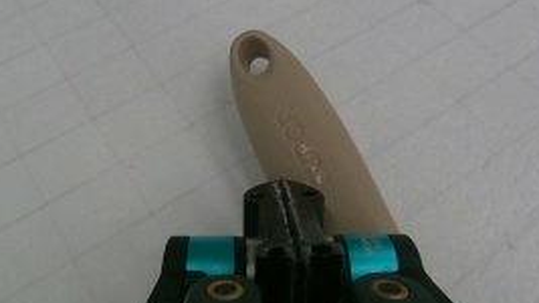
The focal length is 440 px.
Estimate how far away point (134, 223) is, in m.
0.118
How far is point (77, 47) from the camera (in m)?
0.148
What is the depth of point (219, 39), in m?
0.147
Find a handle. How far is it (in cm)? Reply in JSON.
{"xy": [303, 146], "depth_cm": 9.6}
